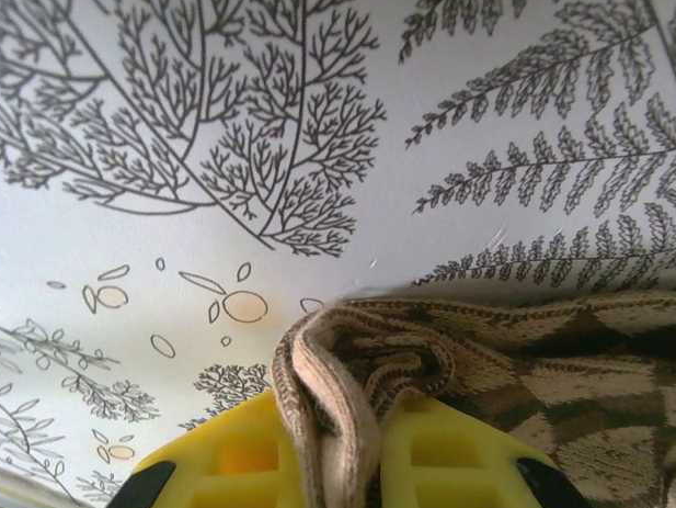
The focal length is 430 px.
| the point at (597, 156) camera range (meters) | 0.069 |
| foreground pick, the point at (293, 328) vs the point at (515, 87) | point at (515, 87) |
| lens-to-point at (228, 393) distance (meters) | 0.106 |
| closest to lens, the point at (468, 199) or the point at (626, 401) | point at (468, 199) |
| the point at (339, 201) camera depth (meters) | 0.072 |
